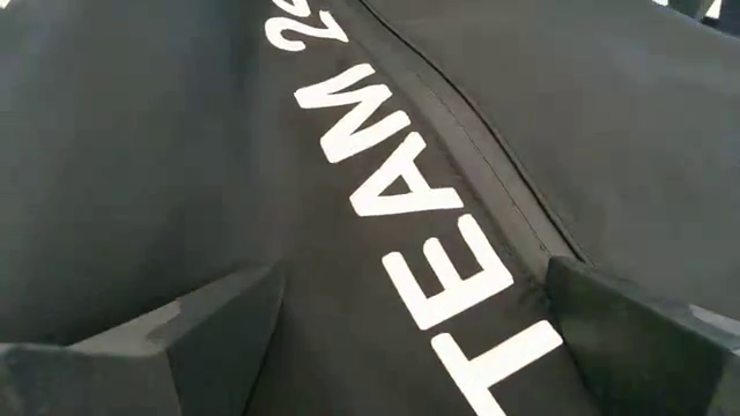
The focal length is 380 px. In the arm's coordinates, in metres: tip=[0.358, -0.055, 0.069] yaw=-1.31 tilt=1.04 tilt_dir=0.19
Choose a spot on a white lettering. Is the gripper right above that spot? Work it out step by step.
White lettering: pixel (466, 292)
Going straight down, the gripper lands at: (408, 278)
Error right in the picture ≈ 0.016 m
Error up in the picture ≈ -0.004 m
Picture right, in the arm's axes = (cos(yaw), sin(yaw)) = (cos(-1.31), sin(-1.31)) = (0.258, -0.966)
Picture up, in the arm's axes = (-sin(yaw), cos(yaw)) = (0.966, 0.258)
Move = error right × picture right + error up × picture up = 0.016 × (0.258, -0.966) + (-0.004) × (0.966, 0.258) = (0.000, -0.016) m
New position = tip + move = (0.358, -0.055) + (0.000, -0.016) = (0.358, -0.071) m
Length of the move = √(0.000² + (-0.016)²) = 0.016 m
Lined up (within 0.02 m)? 0.016 < 0.02, so yes
